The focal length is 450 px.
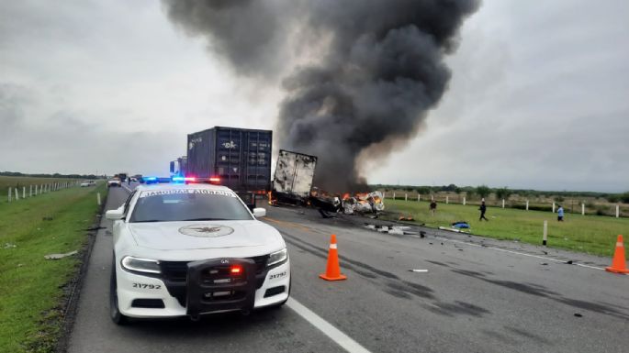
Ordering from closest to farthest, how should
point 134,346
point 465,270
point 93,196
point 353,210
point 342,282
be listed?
point 134,346
point 342,282
point 465,270
point 353,210
point 93,196

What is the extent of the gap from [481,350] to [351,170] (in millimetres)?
27720

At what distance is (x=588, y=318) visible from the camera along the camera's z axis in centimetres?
523

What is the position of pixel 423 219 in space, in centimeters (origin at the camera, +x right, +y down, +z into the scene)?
(522, 206, 2134)

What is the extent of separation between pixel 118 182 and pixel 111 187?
17.5 feet

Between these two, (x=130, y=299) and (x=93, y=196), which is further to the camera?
(x=93, y=196)

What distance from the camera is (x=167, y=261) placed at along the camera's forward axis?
4008 mm

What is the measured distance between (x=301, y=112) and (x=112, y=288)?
3203 centimetres

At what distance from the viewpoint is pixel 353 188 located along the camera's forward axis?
3047 centimetres

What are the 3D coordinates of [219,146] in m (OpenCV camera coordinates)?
(-3.95, -1.27, 18.69)

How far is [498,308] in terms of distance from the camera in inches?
217

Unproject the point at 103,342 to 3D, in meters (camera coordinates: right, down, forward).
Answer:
(-1.92, 1.51, 4.07)

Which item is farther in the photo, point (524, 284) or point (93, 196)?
point (93, 196)

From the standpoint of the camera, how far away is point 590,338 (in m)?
4.50

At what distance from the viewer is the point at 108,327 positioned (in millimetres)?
4465

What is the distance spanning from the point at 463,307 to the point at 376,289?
1233 mm

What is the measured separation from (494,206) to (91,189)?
46.3 metres

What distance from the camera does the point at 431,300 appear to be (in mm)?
5770

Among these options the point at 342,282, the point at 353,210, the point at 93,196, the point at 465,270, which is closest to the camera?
the point at 342,282

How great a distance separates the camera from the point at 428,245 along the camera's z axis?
11742 millimetres

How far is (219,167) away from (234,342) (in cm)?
1502

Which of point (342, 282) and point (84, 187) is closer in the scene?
point (342, 282)

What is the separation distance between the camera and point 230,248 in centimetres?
428
